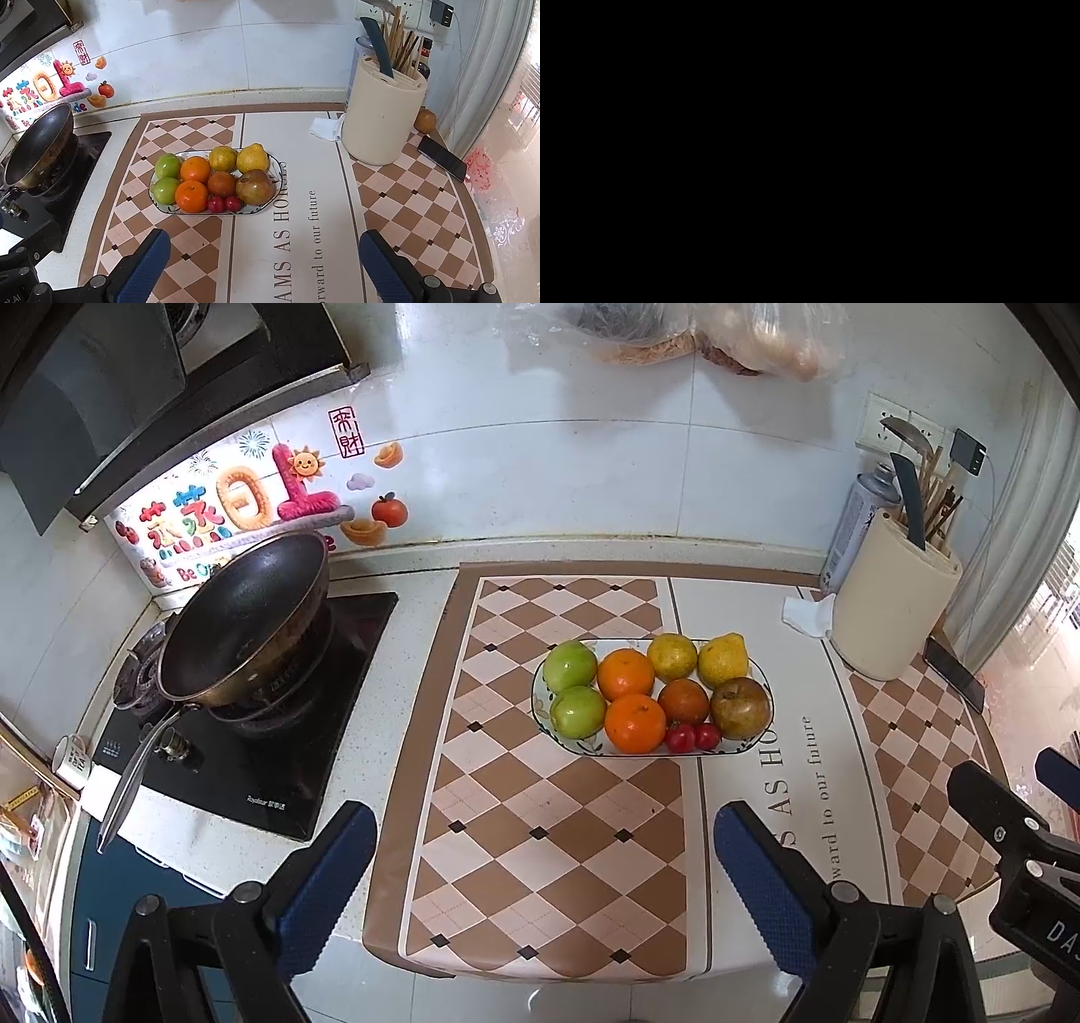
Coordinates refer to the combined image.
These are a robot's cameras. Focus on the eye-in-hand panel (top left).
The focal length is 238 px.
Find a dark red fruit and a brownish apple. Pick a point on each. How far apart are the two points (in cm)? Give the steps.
Dark red fruit: at (221, 184), depth ≈ 41.9 cm
Brownish apple: at (254, 187), depth ≈ 40.1 cm
Difference in the image plane ≈ 6.0 cm
Depth difference = 41.9 - 40.1 = 1.8 cm
Total distance = sqrt(difference in the image plane^2 + depth difference^2) = sqrt(6.0^2 + 1.8^2) = 6.3 cm
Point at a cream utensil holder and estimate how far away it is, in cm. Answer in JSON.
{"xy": [382, 119], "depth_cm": 40.4}
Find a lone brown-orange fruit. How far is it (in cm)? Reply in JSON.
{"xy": [425, 121], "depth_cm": 52.6}
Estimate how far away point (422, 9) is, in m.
0.391
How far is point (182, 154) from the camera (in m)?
0.517
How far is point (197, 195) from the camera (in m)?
0.406
